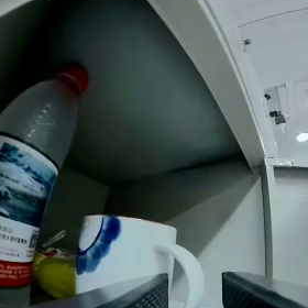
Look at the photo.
How much farther from the camera is the spot at pixel [140, 204] than the spot at pixel [146, 78] in cm?
Close to 16.5 centimeters.
Looking at this photo, what's the depth of the spot at pixel [244, 133] in cm?
Roughly 16.2 centimeters from the viewpoint.
Which is the more distant of the spot at pixel [299, 181] and the spot at pixel [208, 82]?
It would be the spot at pixel [299, 181].
How far is the spot at pixel [107, 48] from where the picture was taken in cm?
About 15.1 centimeters from the camera.
How far away from the viewer does the spot at pixel [78, 70] sit in cm?
Around 16.3 centimeters.
Tell me the distance between the spot at pixel [244, 133] and the spot at pixel [140, 204]. In cm, please.
My estimate is 24.9 centimeters.
